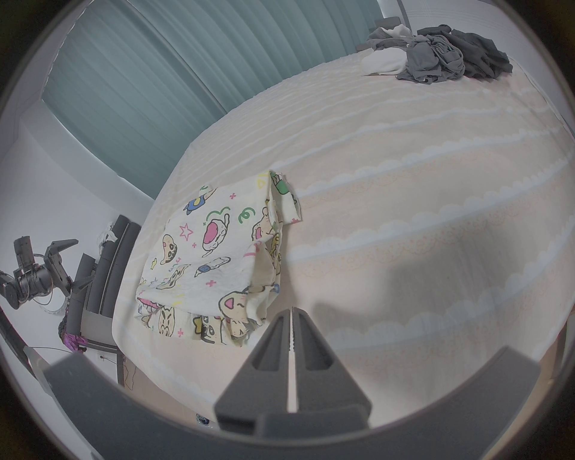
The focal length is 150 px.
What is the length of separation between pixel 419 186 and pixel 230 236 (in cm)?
20.1

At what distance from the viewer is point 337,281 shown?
11.6 cm

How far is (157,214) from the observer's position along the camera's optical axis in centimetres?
50.1

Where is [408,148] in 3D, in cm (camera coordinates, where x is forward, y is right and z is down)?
(14.0, 14.2, -9.7)

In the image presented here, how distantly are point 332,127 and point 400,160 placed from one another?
0.139 meters

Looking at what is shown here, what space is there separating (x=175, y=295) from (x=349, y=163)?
23.0 centimetres

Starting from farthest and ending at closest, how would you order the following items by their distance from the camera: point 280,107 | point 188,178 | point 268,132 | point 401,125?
point 188,178 → point 280,107 → point 268,132 → point 401,125

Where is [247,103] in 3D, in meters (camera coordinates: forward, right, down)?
(0.837, -0.264, -0.849)

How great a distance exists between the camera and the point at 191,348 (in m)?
0.141

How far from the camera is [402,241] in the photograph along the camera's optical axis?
0.105 meters

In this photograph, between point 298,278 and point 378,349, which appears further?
point 298,278

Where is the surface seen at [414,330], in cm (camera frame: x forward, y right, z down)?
(7.4, 8.5, 6.7)

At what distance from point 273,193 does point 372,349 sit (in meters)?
0.164

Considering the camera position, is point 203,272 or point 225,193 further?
point 225,193

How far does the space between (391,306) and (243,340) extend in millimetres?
126

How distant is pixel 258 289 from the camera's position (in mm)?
96

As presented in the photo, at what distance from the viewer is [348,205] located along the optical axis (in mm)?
144

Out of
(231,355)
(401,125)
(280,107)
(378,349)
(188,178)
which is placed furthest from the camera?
(188,178)

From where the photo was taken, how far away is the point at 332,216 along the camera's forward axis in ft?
0.483

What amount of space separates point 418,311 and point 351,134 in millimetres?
228

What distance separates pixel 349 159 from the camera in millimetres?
173

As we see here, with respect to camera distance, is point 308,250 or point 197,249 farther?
point 197,249

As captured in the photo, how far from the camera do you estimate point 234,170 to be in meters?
0.309
